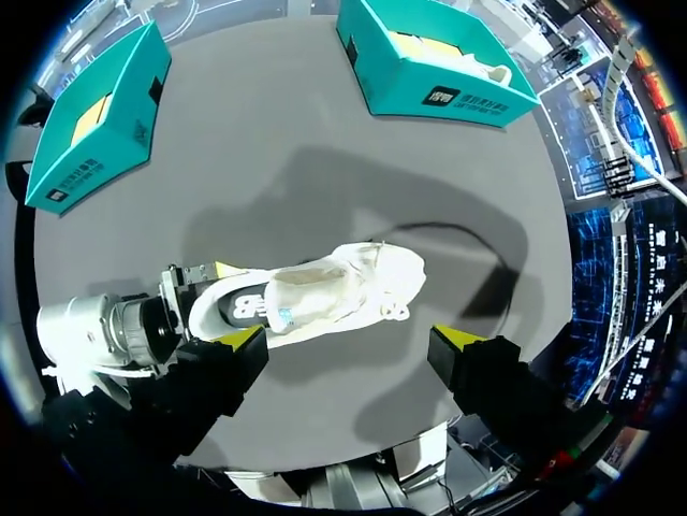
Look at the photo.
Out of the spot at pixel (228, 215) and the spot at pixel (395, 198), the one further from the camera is the spot at pixel (395, 198).
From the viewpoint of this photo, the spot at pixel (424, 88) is 27.2 cm away.
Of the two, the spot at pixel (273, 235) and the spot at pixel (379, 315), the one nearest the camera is the spot at pixel (379, 315).
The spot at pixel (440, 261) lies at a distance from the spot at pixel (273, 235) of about 26.1 cm.
